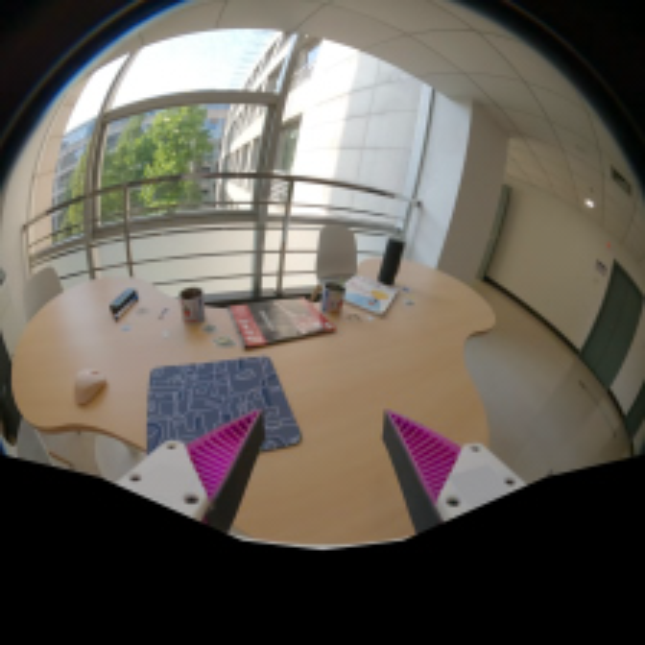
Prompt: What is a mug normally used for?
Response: A mug is normally used for drinking hot drinks such as coffee or tea.

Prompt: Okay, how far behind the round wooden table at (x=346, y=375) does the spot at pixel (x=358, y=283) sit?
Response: 0.46 m.

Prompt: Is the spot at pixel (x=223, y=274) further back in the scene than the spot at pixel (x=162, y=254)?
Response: Yep.

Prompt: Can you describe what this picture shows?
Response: A gripper with two magenta-ribbed fingers faces a curvy light wood table holding mugs, a magazine and other small items, in a room with large windows looking out on trees and buildings.

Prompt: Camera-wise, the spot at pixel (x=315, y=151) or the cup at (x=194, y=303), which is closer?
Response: The cup at (x=194, y=303).

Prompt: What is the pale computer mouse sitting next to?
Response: The mouse is on the table next to the dark blue patterned mat.

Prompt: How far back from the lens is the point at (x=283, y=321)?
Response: 0.74 m.

